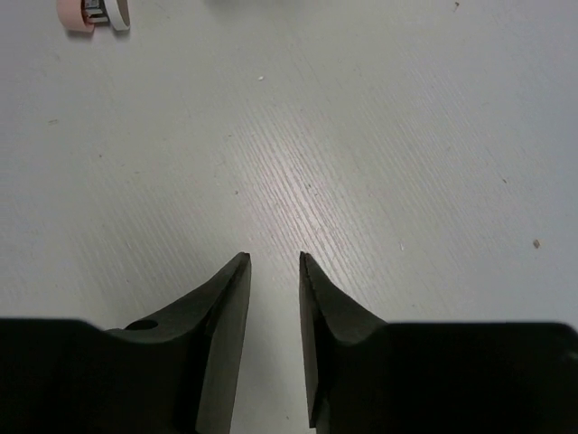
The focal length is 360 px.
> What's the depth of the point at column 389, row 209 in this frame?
Around 26.8 cm.
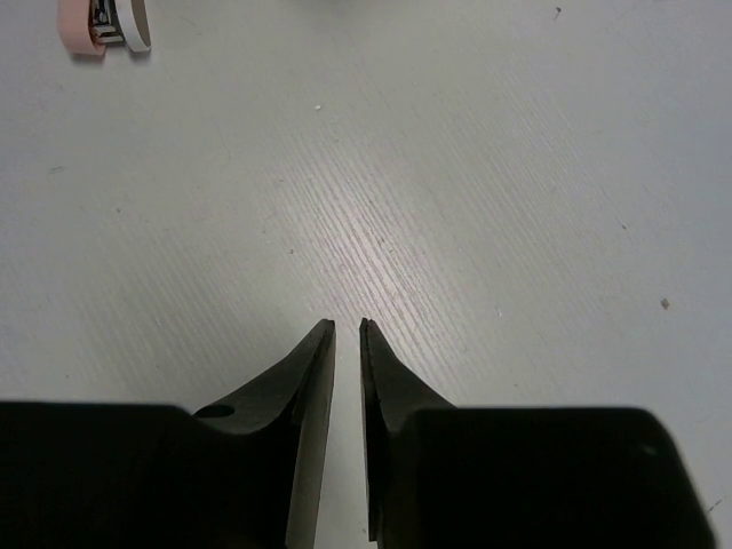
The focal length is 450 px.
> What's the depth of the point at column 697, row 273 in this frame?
Around 29.0 cm.
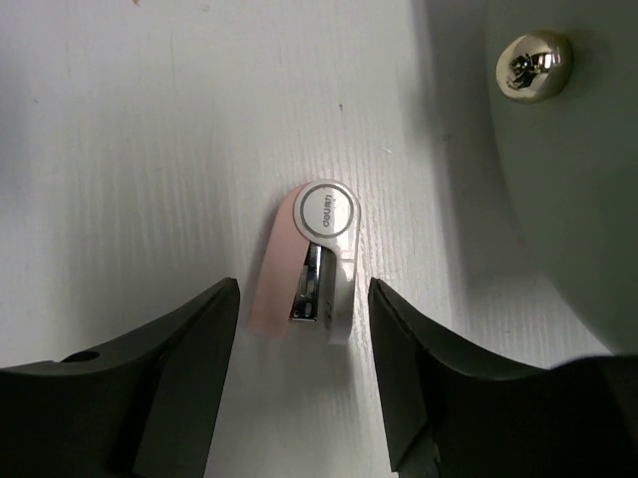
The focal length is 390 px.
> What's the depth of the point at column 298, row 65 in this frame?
Around 17.8 cm.
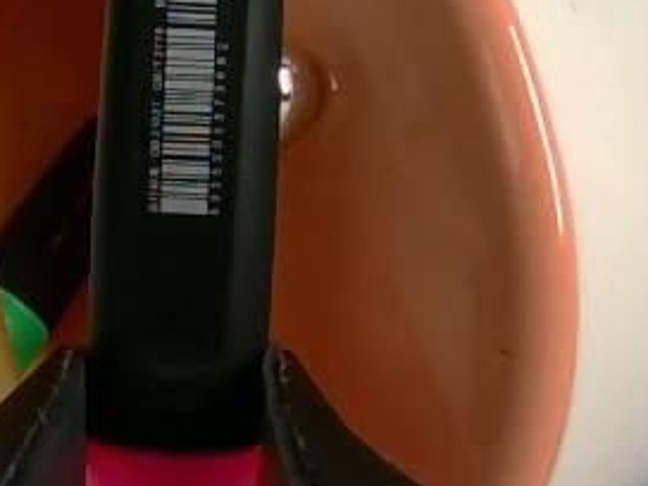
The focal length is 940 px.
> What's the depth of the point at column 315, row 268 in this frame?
Around 18.5 cm.
